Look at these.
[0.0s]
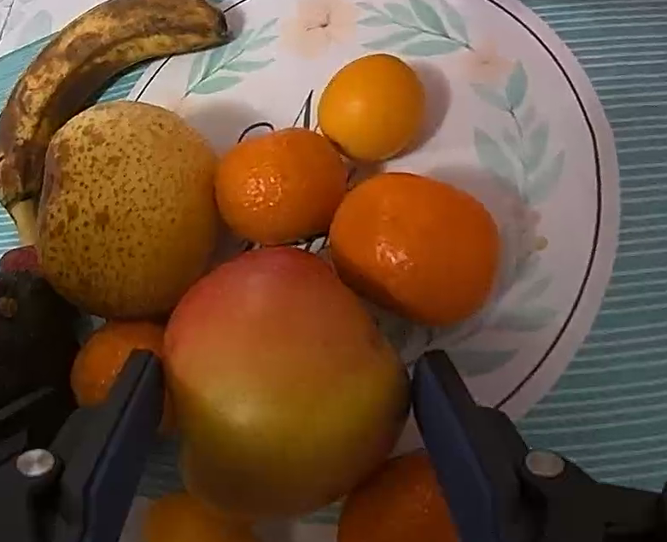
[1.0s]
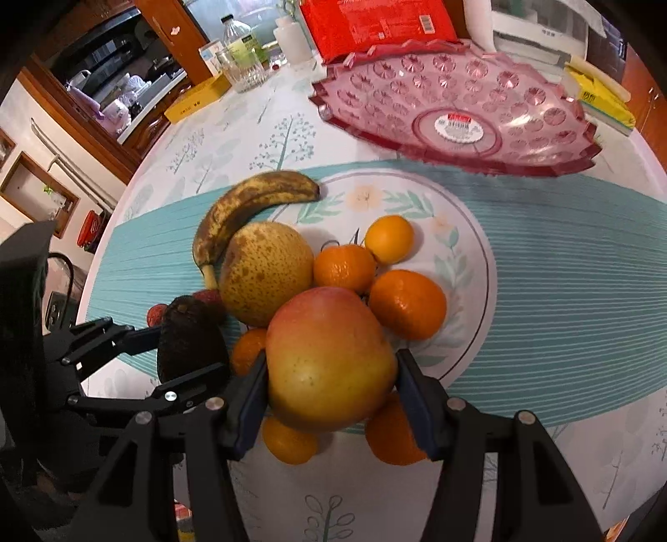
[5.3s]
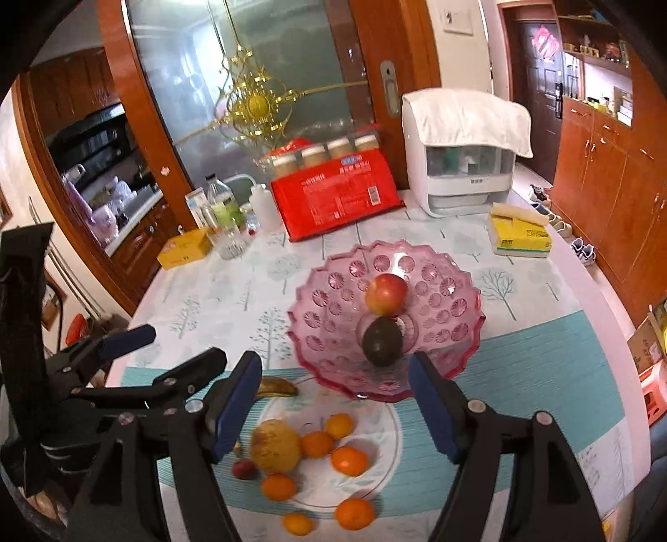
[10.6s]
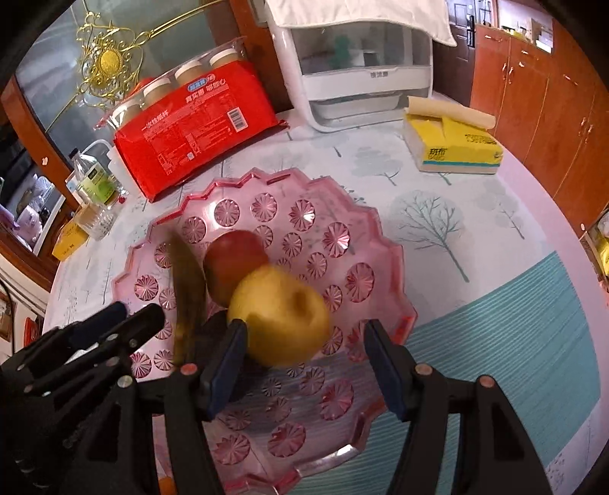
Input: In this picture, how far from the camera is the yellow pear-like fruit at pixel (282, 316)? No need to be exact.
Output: 149 millimeters
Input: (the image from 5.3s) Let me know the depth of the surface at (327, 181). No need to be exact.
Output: 532 millimeters
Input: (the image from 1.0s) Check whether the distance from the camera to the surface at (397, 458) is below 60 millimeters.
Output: no
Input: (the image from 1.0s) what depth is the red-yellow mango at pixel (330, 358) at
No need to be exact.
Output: 91 millimeters
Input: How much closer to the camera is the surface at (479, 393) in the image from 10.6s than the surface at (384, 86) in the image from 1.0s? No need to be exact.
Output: 167 millimeters
